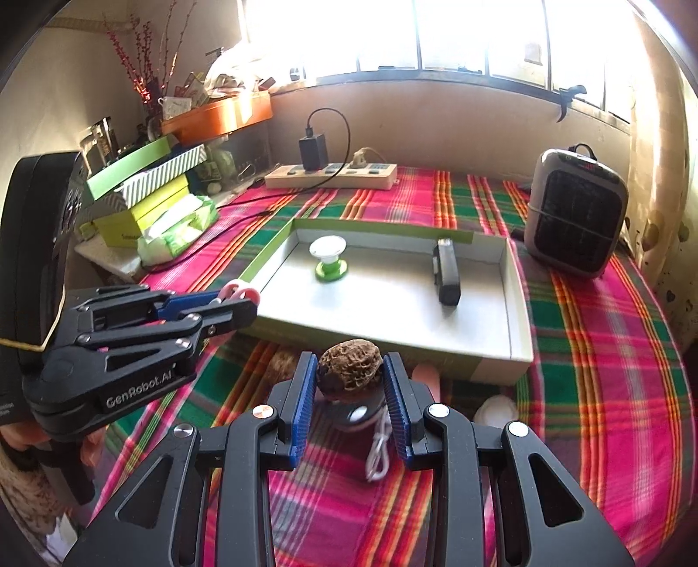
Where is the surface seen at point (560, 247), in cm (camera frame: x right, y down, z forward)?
(23.0, -4.9, 22.0)

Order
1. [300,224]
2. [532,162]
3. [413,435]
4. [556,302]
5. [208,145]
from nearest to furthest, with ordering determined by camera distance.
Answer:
[413,435] → [556,302] → [300,224] → [532,162] → [208,145]

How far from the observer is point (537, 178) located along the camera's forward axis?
0.693ft

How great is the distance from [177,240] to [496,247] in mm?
409

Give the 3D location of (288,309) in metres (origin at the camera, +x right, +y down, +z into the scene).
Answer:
(-0.054, 0.015, 0.241)

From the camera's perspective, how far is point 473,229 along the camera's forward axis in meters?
0.305

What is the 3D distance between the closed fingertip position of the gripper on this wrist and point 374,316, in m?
0.099

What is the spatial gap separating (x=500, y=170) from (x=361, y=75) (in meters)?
0.362

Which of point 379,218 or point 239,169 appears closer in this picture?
point 379,218

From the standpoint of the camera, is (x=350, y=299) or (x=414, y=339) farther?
(x=350, y=299)

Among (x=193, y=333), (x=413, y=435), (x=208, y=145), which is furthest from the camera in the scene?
(x=208, y=145)

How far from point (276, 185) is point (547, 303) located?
19.27 inches

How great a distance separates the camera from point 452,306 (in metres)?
0.222

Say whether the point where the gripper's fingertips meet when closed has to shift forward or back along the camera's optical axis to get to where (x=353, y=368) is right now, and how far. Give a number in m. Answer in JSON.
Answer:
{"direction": "back", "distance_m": 0.023}

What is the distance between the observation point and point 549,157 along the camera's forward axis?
190 mm

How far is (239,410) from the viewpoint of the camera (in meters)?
0.173

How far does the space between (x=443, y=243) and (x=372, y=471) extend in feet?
0.670

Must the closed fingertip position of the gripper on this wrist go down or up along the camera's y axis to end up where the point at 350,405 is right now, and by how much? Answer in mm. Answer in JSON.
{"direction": "down", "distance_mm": 31}

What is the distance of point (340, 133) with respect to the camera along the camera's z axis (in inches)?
21.48

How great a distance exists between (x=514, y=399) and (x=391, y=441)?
9.3 centimetres

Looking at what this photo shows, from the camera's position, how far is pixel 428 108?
440 millimetres

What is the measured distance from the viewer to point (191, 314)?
0.406ft

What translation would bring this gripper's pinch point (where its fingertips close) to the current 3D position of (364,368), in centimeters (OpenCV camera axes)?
(0.6, -0.5, -2.2)

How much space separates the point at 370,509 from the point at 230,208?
19.53 inches

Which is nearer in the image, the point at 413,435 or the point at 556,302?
the point at 413,435

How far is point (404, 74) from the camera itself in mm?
410

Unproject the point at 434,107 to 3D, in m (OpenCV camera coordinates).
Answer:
(0.178, -0.379, 0.434)
